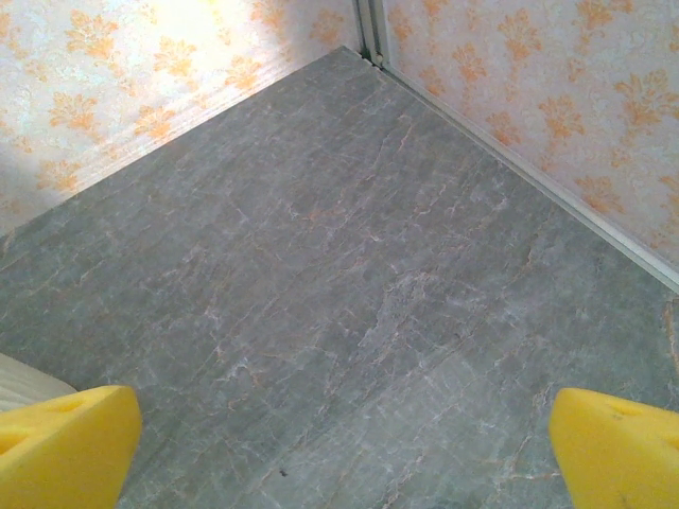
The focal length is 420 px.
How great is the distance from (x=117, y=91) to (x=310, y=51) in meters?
0.276

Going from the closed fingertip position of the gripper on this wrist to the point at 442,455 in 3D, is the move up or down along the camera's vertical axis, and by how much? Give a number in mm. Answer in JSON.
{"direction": "down", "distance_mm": 123}

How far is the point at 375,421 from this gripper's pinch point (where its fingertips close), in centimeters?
27.1

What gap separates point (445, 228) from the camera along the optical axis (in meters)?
0.428

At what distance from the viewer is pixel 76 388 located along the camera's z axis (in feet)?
1.352

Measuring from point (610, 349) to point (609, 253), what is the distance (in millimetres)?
93

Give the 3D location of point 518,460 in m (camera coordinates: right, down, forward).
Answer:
(0.130, 0.157, 0.307)

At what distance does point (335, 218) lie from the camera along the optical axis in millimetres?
462

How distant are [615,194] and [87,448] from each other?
0.488m

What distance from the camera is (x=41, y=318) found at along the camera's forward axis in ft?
1.538

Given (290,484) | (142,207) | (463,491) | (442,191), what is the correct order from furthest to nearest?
(142,207), (442,191), (290,484), (463,491)

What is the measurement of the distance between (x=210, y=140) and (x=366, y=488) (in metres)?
0.473

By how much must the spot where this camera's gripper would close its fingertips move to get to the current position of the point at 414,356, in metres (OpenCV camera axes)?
(0.061, 0.058, 0.270)

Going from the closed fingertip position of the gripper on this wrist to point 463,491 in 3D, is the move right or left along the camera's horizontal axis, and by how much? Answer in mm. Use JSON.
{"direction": "right", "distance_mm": 88}

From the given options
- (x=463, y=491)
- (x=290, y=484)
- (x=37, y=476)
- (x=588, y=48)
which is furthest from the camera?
(x=588, y=48)

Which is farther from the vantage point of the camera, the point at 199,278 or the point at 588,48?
the point at 199,278

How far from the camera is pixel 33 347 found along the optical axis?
1.476 feet

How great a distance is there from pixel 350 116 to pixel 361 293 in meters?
0.262

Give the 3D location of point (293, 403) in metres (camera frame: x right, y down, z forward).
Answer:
(-0.044, 0.134, 0.362)

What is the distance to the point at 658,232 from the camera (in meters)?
0.405

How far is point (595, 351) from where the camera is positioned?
1.105 ft

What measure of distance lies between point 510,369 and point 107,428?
32.6 centimetres

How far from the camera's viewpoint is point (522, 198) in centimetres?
42.9

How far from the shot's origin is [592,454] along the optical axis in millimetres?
79

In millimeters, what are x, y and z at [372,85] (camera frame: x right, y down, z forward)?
(40, -230, 575)

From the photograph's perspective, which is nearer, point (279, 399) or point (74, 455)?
point (74, 455)

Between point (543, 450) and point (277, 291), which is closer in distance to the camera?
point (543, 450)
